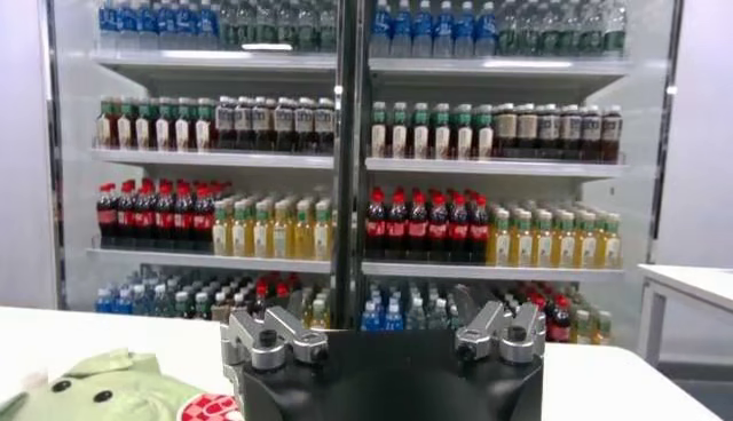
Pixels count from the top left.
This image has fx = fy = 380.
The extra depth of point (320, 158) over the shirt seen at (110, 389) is 97 centimetres.
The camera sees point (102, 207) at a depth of 135 centimetres.
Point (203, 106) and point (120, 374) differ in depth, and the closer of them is point (120, 374).
